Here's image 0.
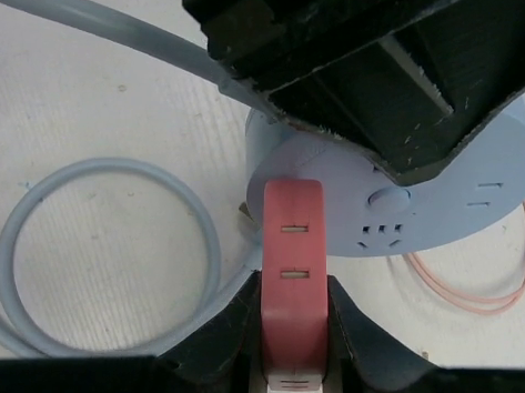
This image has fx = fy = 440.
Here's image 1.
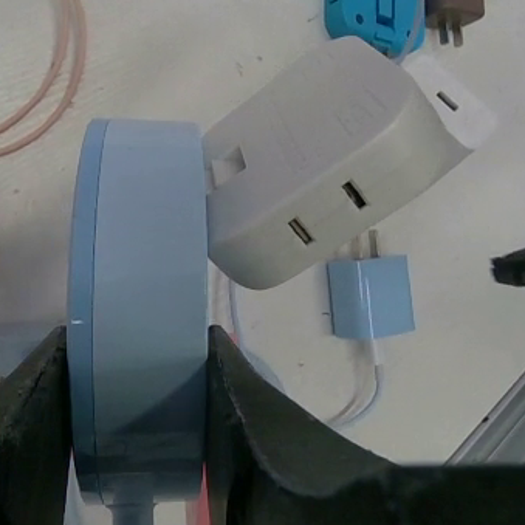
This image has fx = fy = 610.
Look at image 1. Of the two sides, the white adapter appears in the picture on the right.
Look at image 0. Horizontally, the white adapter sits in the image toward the right.
